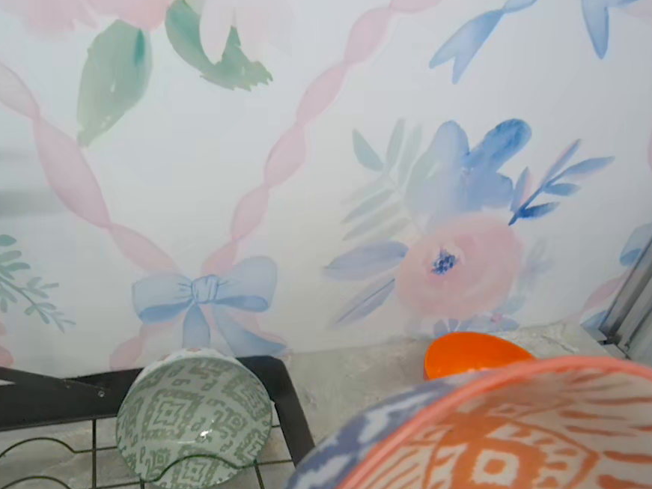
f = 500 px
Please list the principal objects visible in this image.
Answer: Patterned bowls, orange object, dark rack, floral backdrop
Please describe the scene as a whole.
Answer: A green patterned bowl rests in a dark wire rack on the left, while an orange and white patterned bowl appears close to the camera at the lower right. A plain bright orange object sits behind it on a grey surface. The backdrop is white and decorated with pastel flowers, leaves, ribbons and a blue bow.
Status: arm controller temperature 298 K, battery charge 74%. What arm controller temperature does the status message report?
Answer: The reported arm controller temperature is 298 K.
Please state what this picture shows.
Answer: The picture shows patterned bowls, a bright orange object and a dark rack in front of a floral backdrop.
Which one is more in the foreground, pixel (555, 302) or pixel (129, 117)?
Answer: pixel (129, 117)
Depth of the grey-green bowl near (194, 424) from the viewer (cm)?
Answer: 39.7
